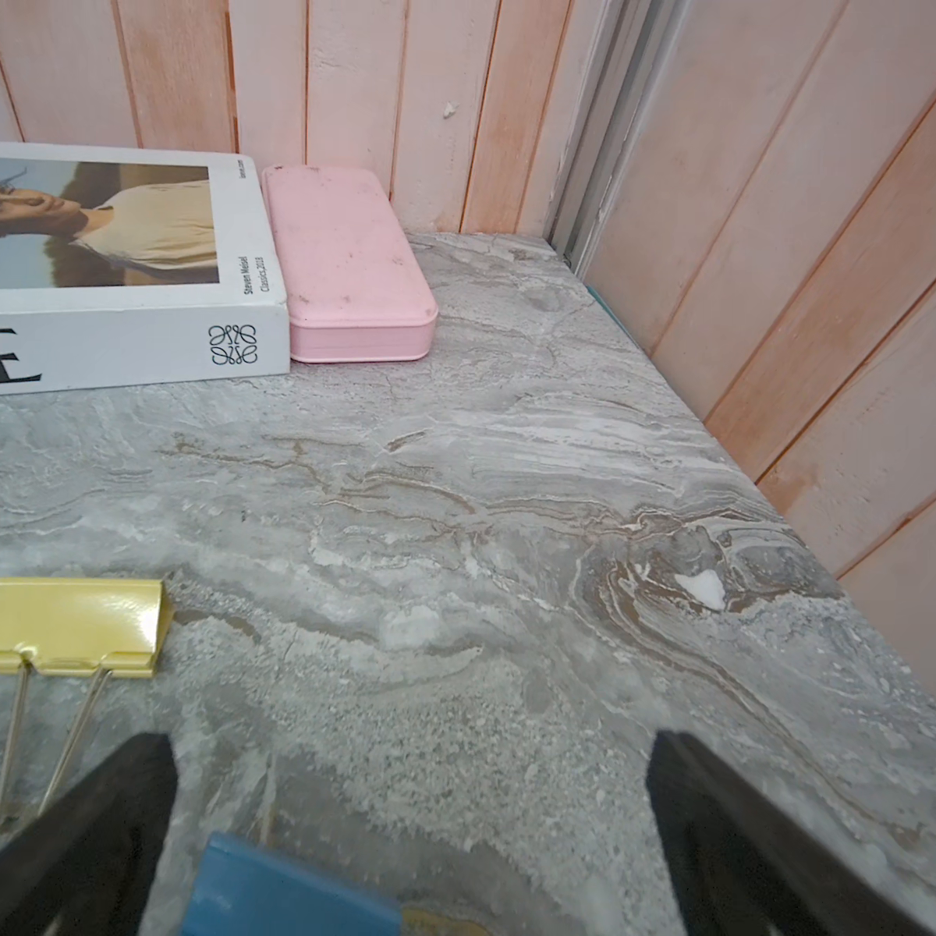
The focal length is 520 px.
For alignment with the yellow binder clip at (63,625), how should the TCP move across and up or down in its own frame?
You'd move 4.4 in left and 1.2 in down.
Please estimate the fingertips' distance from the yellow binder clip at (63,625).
I estimate 5.2 in.
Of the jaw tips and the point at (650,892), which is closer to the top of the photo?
The jaw tips are nearer the top of the photo than the point at (650,892).
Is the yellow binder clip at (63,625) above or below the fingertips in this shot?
In the shot, the yellow binder clip at (63,625) is above the fingertips.
